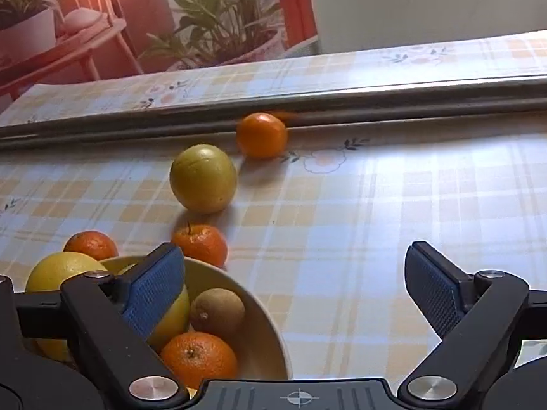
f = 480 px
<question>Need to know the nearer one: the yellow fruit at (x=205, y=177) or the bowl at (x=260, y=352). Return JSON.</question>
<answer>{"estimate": "bowl"}</answer>
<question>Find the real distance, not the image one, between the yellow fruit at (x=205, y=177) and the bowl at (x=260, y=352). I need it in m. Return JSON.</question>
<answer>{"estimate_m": 0.132}</answer>
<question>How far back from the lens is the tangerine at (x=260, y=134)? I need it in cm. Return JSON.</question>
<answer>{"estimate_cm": 35.2}</answer>
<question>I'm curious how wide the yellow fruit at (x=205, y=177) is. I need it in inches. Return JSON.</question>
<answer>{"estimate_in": 1.8}</answer>
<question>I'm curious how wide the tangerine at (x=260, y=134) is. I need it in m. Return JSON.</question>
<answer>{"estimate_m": 0.039}</answer>
